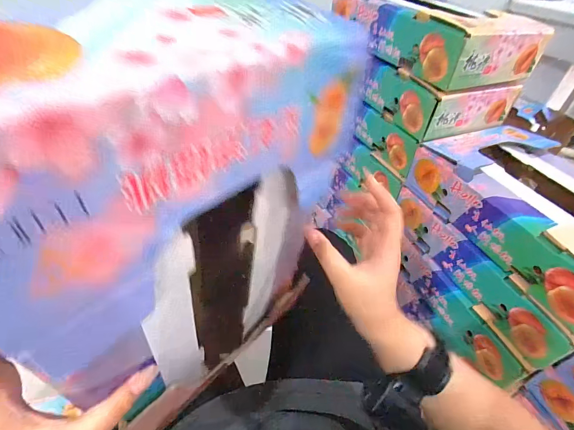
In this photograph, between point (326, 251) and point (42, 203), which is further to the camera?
point (326, 251)

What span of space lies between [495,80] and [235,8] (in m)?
0.624

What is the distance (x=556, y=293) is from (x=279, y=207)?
0.457m

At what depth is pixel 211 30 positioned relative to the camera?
0.171 m

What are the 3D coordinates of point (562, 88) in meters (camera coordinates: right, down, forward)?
(1.296, -0.590, 1.477)

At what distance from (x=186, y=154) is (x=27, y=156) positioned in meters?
0.060

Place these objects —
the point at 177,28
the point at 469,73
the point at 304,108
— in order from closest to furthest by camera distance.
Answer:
the point at 177,28 < the point at 304,108 < the point at 469,73

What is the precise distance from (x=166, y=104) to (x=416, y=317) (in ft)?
2.490

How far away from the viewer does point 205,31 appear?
16.9cm

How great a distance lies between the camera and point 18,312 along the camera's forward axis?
0.411 ft

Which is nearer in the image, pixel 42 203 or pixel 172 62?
pixel 42 203

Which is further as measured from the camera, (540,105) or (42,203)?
(540,105)

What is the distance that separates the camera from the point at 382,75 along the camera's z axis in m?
0.707

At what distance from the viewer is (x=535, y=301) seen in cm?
48.5

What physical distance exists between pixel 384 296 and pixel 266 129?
0.197 m

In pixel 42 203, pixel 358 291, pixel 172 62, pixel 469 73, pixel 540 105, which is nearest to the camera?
pixel 42 203

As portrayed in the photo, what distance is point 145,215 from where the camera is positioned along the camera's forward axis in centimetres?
15.1

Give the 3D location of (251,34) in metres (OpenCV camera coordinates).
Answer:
(-0.018, -0.094, 0.176)

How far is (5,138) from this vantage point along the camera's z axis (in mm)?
99

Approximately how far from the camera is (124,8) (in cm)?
16.8

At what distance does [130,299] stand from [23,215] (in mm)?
76

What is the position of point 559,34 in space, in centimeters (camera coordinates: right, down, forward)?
(116.7, -77.2, 135.7)

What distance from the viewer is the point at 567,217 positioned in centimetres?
47.6
